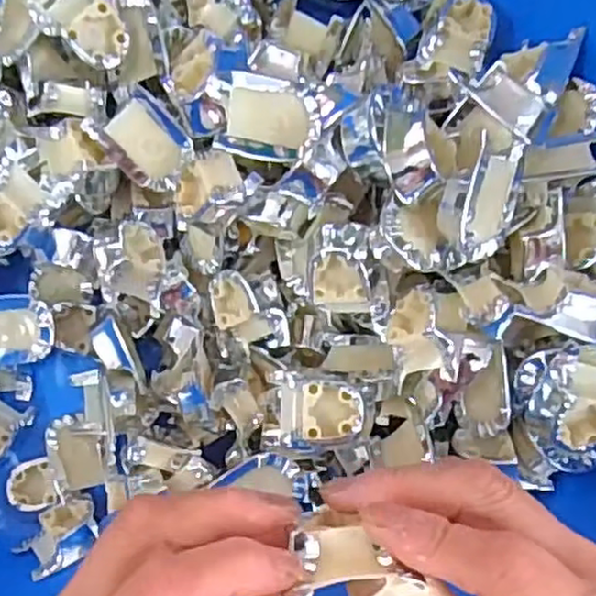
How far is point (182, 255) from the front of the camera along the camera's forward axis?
0.401 metres

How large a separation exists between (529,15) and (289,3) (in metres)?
0.136

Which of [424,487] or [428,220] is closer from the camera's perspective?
[424,487]

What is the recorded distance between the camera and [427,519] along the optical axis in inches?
7.39

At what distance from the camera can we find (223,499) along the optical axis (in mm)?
199

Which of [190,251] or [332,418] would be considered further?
[190,251]

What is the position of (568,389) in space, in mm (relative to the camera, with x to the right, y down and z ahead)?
(125, 43, 326)

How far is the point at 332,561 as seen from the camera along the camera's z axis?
7.62 inches

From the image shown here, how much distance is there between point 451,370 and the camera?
324mm

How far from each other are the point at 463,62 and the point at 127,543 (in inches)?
12.64

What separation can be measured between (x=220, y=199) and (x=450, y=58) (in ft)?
0.524

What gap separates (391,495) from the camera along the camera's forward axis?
0.209 meters

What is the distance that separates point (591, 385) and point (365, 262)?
0.120 m

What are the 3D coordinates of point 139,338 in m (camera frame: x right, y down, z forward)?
(-0.099, 0.026, 0.431)

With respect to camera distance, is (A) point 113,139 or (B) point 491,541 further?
(A) point 113,139

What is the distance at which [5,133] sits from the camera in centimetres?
35.9

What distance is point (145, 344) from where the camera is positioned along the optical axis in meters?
0.436

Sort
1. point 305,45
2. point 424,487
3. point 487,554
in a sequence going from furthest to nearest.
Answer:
point 305,45
point 424,487
point 487,554

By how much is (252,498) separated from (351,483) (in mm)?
34

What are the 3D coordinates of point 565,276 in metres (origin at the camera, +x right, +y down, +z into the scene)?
(0.123, -0.009, 0.328)

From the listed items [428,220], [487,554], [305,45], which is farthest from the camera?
[305,45]

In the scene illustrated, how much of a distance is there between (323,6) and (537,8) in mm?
134

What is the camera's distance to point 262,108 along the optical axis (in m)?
0.341
